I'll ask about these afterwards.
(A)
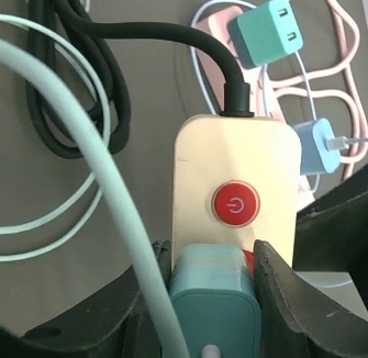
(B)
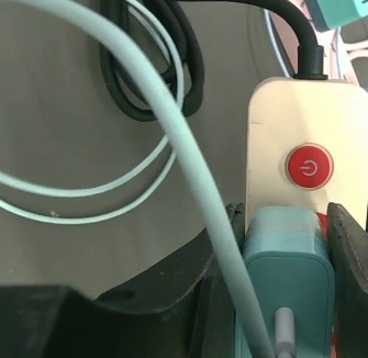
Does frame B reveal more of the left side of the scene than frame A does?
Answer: Yes
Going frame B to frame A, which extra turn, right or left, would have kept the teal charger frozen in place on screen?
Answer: Left
